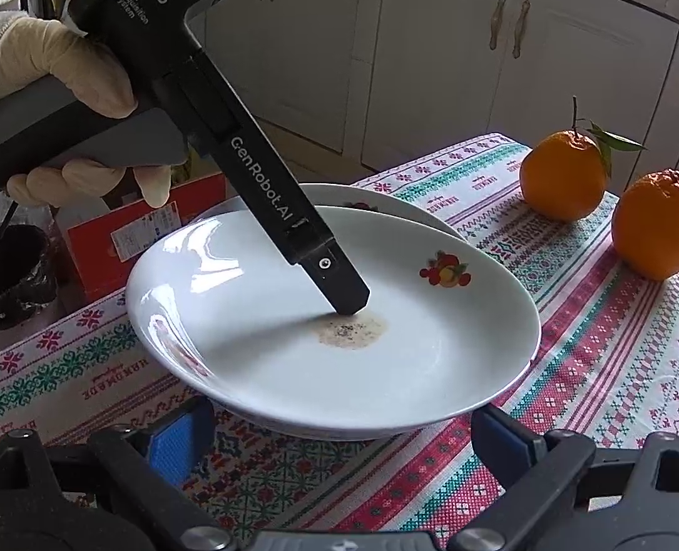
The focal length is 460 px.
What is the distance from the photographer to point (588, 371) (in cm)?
25.5

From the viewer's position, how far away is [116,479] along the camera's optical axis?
7.0 cm

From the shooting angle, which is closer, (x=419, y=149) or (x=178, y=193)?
(x=178, y=193)

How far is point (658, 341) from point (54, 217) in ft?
3.531

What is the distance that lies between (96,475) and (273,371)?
0.089 meters

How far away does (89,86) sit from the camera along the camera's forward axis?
0.511 feet

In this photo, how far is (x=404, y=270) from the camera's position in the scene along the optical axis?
0.734 feet

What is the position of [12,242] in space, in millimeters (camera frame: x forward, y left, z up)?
(785, 670, 76)

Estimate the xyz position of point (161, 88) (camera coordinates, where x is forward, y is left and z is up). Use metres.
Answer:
(0.151, 0.064, 0.068)

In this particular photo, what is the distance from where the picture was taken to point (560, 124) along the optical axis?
0.931m

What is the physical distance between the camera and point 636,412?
9.11 inches

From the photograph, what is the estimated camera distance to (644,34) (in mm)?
696

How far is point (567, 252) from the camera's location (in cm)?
35.1

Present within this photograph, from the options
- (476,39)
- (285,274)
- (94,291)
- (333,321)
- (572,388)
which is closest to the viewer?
(333,321)

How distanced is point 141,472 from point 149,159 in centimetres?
15.7

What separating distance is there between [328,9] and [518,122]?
0.647 meters

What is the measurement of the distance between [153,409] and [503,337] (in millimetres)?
165

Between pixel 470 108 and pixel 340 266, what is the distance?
103.6 centimetres

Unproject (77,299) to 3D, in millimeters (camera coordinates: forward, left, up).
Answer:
(779, 493, -40)

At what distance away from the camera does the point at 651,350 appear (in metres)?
0.272

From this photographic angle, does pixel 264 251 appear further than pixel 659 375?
No

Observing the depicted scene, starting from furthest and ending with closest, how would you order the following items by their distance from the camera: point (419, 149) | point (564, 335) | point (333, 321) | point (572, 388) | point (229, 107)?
1. point (419, 149)
2. point (564, 335)
3. point (572, 388)
4. point (333, 321)
5. point (229, 107)

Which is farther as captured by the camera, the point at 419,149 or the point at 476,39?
the point at 419,149
